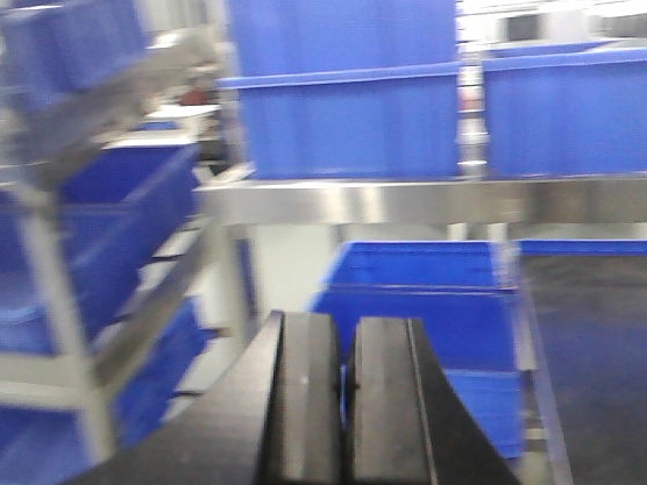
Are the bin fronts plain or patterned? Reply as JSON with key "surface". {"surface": "plain"}
Quick one: point <317, 209> or point <470, 447>, which is farther out from the camera? point <317, 209>
Hey, which is nearer the camera, point <1, 256> or point <640, 473>? point <640, 473>
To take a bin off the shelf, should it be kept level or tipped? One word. Level
Looking at this photo, what's the depth of the shelf rail at <460, 199>? 765 mm
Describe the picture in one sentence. A dark two-fingered gripper points toward metal shelving that holds many blue plastic bins, with a dark surface at the right.
Of point <16, 439> and point <239, 230>, which has the smaller depth? point <239, 230>
